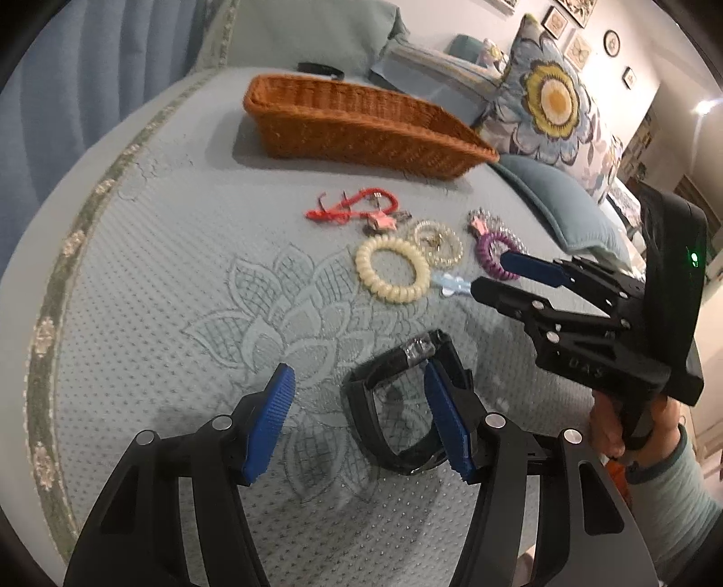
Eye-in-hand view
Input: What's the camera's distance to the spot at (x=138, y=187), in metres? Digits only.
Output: 0.178
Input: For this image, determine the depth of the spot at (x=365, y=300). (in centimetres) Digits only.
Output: 17.2
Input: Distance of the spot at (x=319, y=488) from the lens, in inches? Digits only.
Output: 4.1
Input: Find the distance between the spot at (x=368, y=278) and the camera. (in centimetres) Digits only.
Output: 17.8
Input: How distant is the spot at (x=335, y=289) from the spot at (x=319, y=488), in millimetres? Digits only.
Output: 113
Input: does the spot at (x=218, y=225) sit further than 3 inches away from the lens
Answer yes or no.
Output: Yes.
